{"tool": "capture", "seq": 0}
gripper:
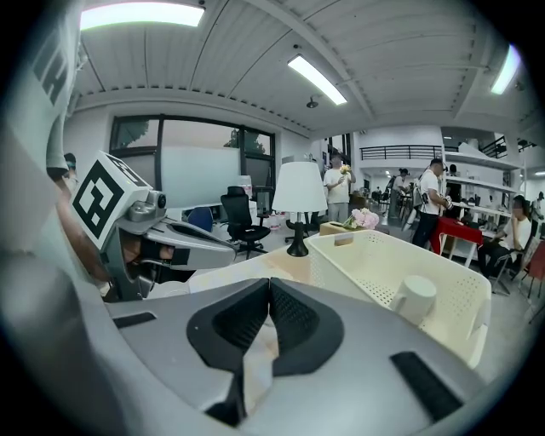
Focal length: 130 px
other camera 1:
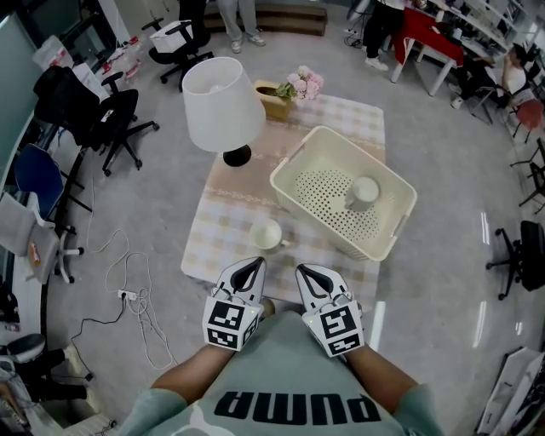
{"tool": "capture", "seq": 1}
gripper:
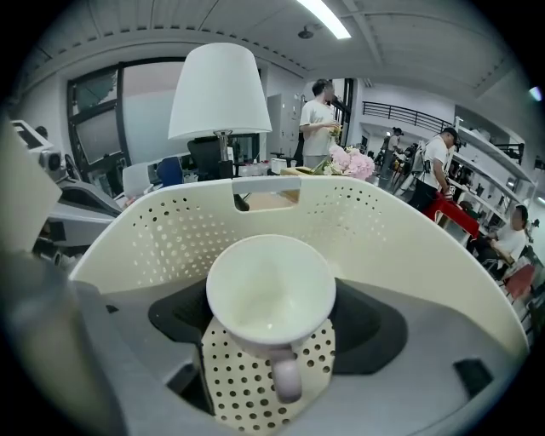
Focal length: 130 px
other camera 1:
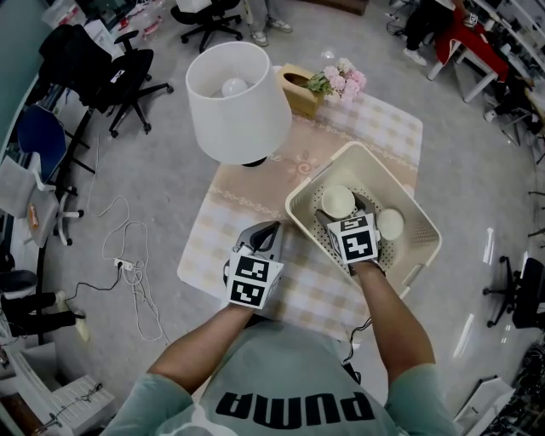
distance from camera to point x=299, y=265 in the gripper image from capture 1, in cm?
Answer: 8.3 cm
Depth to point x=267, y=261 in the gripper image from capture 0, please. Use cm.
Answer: 48.1 cm
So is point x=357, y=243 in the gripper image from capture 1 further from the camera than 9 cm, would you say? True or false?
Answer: True
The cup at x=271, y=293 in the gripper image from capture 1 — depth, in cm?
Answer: 7.9 cm
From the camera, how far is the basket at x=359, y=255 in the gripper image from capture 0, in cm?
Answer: 35.7 cm
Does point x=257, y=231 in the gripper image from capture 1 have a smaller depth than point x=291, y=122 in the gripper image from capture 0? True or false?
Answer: True
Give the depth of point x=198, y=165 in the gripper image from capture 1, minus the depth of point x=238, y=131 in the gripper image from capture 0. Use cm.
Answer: -115.7 cm
